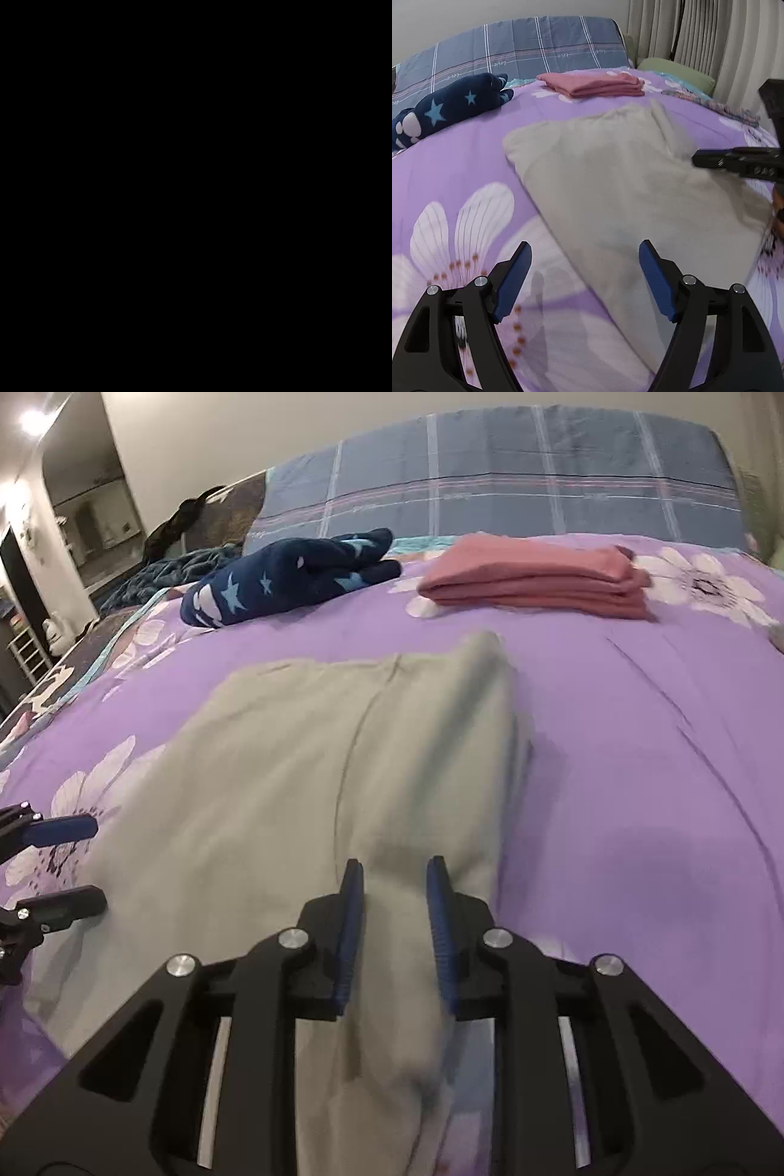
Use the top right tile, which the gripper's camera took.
The extra depth of point (723, 188) over point (560, 230) is 37 mm.
In the depth comparison of the purple floral bedspread at (438, 168) and point (448, 115), the closer one is the purple floral bedspread at (438, 168).
For the blue plaid pillow at (516, 48) versus point (624, 46), closer to the camera is the blue plaid pillow at (516, 48).
From the viewpoint of this photo, point (741, 212) is 158 mm away.
The photo places point (500, 81) at a depth of 338 mm.
Point (688, 113) sits 316 mm from the camera.
